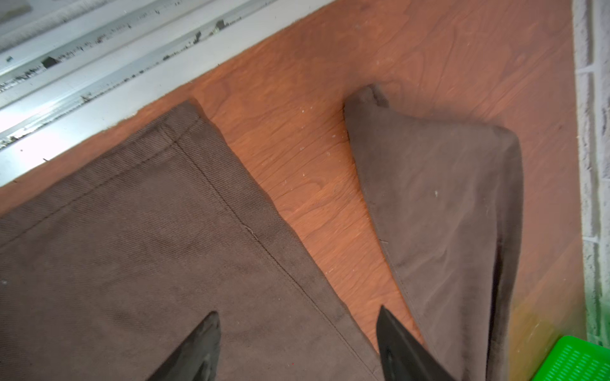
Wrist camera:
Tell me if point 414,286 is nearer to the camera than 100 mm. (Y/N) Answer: N.
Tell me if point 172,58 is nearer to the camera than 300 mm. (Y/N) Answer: Y.
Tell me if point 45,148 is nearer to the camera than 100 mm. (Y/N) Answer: N.
